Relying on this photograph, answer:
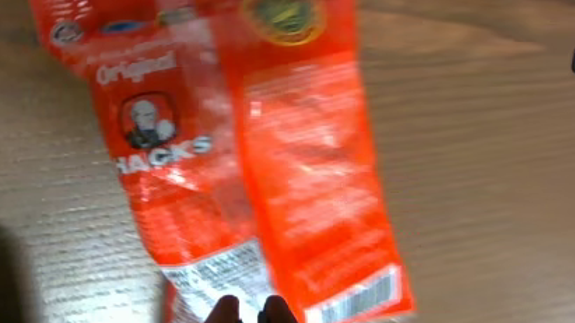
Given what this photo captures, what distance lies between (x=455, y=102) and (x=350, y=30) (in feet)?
0.253

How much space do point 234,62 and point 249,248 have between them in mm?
61

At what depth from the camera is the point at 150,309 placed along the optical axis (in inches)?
7.00

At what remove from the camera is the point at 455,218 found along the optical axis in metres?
0.227

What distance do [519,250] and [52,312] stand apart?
223 millimetres

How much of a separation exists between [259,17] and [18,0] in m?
0.082

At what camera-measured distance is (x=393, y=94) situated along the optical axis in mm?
204

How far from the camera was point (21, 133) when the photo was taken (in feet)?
0.497

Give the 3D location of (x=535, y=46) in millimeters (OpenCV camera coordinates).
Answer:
(118, -55, 229)

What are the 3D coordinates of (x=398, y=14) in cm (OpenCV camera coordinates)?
(4.7, -6.3, 19.9)

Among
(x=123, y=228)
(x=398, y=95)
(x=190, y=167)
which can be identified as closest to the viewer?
(x=190, y=167)

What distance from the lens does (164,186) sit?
0.140 m

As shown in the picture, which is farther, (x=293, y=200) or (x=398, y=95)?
(x=398, y=95)

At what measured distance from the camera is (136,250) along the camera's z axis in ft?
0.565

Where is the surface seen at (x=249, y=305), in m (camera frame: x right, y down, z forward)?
(-0.013, 0.048, 0.150)

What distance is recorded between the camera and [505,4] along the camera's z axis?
21.9cm

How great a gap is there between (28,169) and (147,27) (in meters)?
0.068

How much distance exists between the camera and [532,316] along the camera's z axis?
25.6 centimetres

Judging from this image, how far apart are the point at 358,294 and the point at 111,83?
4.53 inches

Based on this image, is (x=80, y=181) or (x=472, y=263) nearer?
(x=80, y=181)

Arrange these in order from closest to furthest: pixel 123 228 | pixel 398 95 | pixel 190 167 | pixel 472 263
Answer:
pixel 190 167 → pixel 123 228 → pixel 398 95 → pixel 472 263

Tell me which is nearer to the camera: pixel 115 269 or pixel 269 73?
pixel 269 73

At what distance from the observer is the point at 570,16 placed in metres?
0.234
